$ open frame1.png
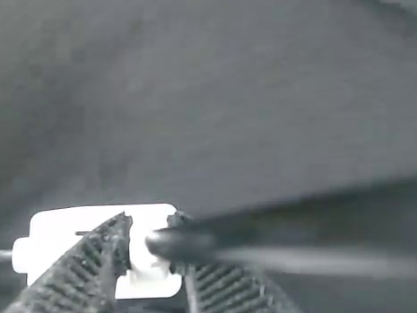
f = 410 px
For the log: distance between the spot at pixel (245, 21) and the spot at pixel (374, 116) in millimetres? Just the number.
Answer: 69
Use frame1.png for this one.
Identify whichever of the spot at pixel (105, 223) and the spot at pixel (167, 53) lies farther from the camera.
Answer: spot at pixel (167, 53)
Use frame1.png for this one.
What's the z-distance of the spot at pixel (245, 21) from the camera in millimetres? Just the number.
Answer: 184
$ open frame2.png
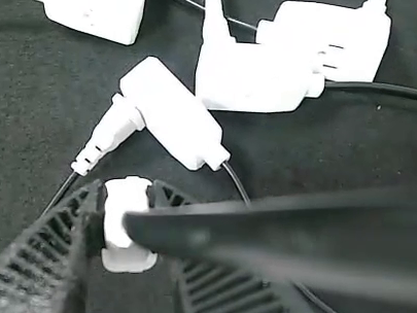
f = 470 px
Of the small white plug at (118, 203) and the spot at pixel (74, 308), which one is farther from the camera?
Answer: small white plug at (118, 203)
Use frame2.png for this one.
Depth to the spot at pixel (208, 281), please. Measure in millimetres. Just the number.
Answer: 95
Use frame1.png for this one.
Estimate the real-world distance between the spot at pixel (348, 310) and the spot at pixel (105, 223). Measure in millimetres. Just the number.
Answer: 101
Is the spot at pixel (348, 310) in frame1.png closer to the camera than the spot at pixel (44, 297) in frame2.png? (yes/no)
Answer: no
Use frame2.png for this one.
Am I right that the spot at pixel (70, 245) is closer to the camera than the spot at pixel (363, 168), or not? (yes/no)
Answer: yes
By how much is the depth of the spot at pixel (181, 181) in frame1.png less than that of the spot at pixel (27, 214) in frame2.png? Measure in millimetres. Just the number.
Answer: 44
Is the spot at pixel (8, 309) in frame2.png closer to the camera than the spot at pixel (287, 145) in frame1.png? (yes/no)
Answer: yes
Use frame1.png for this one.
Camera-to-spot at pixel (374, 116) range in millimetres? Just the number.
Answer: 182
